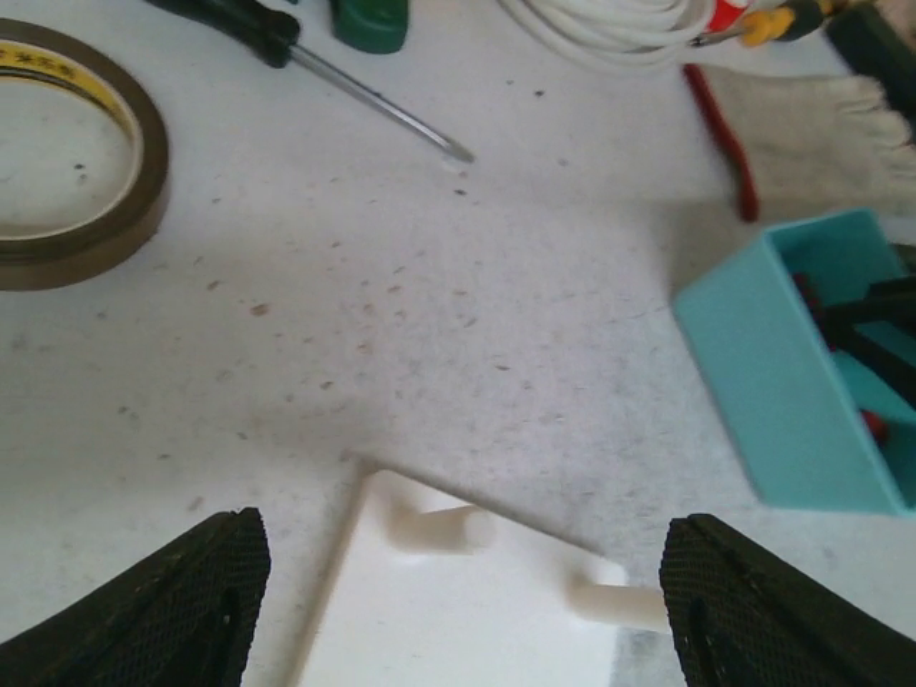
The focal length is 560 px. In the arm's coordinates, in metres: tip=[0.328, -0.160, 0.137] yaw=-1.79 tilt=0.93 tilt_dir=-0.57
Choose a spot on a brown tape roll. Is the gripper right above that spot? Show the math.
Brown tape roll: pixel (70, 159)
Spot straight below the gripper: (327, 569)
Error right in the image ~ -0.114 m
Error up in the image ~ 0.145 m
Image right, in the arm's axes = (cos(yaw), sin(yaw)) = (cos(-1.79), sin(-1.79)) = (-0.217, -0.976)
Image up, in the arm's axes = (-sin(yaw), cos(yaw)) = (0.976, -0.217)
Move = error right * image right + error up * image up = -0.114 * (-0.217, -0.976) + 0.145 * (0.976, -0.217) = (0.166, 0.080) m
Goal = tip + move = (0.328, -0.160) + (0.166, 0.080) = (0.494, -0.080) m
Length of the move = sqrt(0.166**2 + 0.080**2) = 0.184 m
Lined up (within 0.02 m)? 0.184 >= 0.02, so no
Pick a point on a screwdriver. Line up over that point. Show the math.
Screwdriver: pixel (359, 86)
Spot straight below the gripper: (327, 569)
Error right in the image ~ -0.009 m (measured in the arm's xy plane; from this camera angle, the point appears right of the landing spot)
Error up in the image ~ 0.223 m
Image right, in the arm's axes = (cos(yaw), sin(yaw)) = (cos(-1.79), sin(-1.79)) = (-0.217, -0.976)
Image up, in the arm's axes = (-sin(yaw), cos(yaw)) = (0.976, -0.217)
Move = error right * image right + error up * image up = -0.009 * (-0.217, -0.976) + 0.223 * (0.976, -0.217) = (0.220, -0.040) m
Goal = tip + move = (0.328, -0.160) + (0.220, -0.040) = (0.548, -0.200) m
Length of the move = sqrt(0.220**2 + (-0.040)**2) = 0.224 m
Lined up before moving (within 0.02 m)? 0.224 >= 0.02, so no
